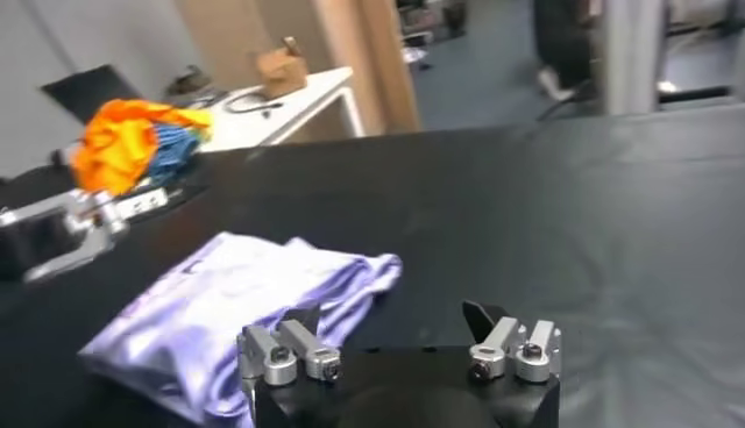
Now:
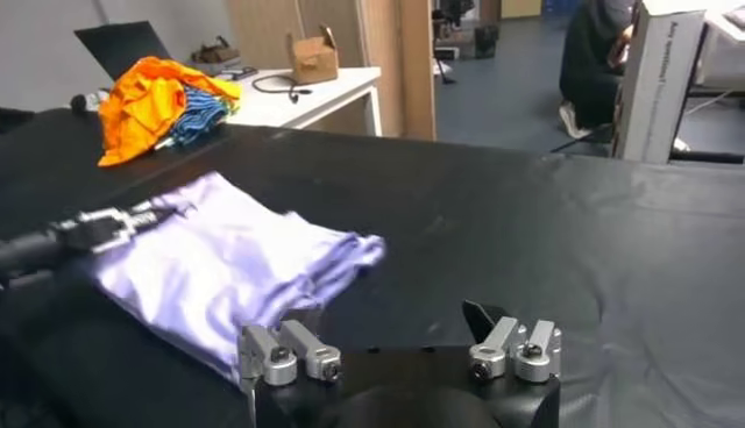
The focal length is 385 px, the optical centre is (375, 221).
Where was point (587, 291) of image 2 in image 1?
[581, 266]
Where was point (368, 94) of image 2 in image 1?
[341, 96]
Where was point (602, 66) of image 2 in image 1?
[572, 22]
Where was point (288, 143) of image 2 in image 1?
[265, 161]
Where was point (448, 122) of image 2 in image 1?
[430, 109]
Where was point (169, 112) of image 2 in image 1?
[141, 152]
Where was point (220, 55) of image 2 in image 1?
[194, 83]
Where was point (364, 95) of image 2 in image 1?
[337, 98]
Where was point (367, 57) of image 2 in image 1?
[336, 58]
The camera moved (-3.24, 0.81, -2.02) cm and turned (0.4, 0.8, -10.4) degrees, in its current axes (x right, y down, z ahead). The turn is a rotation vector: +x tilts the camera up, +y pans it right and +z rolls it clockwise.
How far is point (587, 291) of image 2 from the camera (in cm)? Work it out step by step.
In image 1: (581, 266)
Lens distortion: small
Corrected for the turn = (581, 266) rotated by (-0.4, -0.8, 10.4) degrees = (563, 304)
Parallax in x = 563 − 587 = -24 px
Pixels from centre = 563 − 375 = 188 px
Depth = (focal length × move right − pixels from centre × move ahead) ÷ parallax = (385 × (-3.24) − 188 × (-2.02)) ÷ (-24) = (-1247.4 − (-379.76)) ÷ (-24) = -867.64 ÷ (-24) = 36.2 cm
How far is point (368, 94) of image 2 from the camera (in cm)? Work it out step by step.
In image 1: (341, 96)
Lens distortion: small
Corrected for the turn = (341, 96) rotated by (-0.4, -0.8, 10.4) degrees = (359, 94)
Parallax in x = 359 − 368 = -9 px, too small to triangulate
Estimated depth ≈ 139.3 cm
